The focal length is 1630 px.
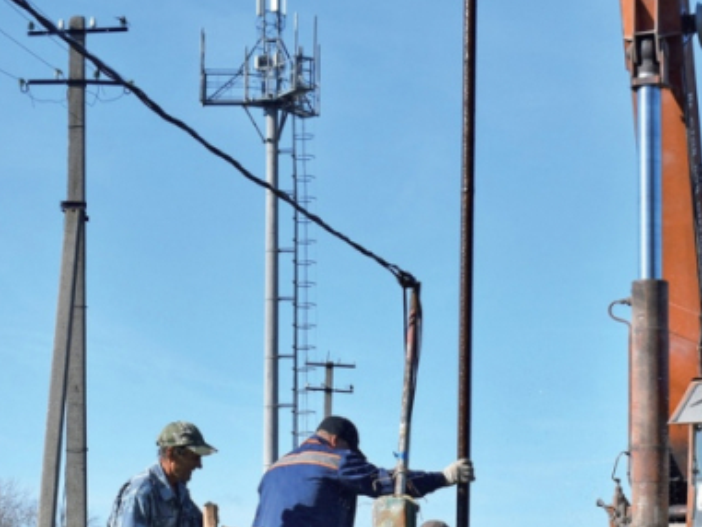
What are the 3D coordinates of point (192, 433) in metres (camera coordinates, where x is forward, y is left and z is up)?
(8.45, 0.83, -0.89)

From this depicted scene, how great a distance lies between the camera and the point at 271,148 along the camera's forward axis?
4377 cm

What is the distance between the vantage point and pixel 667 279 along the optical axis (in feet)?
47.8

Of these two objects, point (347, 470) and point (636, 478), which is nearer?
point (347, 470)

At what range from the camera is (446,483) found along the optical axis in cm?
819

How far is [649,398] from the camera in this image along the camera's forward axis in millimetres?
12355

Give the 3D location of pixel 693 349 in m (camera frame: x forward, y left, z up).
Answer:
(14.23, -2.96, -0.75)

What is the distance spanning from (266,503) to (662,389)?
491 centimetres

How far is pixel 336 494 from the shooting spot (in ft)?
27.1

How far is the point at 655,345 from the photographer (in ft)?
40.9

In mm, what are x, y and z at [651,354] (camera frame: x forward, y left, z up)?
(12432, -2265, -694)

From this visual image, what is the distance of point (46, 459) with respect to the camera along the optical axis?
17080 mm

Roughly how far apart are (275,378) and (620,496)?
27769 mm

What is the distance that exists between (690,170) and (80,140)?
696cm

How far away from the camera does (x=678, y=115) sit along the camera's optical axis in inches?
587

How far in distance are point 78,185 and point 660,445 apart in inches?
315

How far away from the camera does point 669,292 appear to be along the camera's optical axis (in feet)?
45.5

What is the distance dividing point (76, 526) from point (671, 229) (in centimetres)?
724

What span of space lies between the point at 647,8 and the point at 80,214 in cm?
651
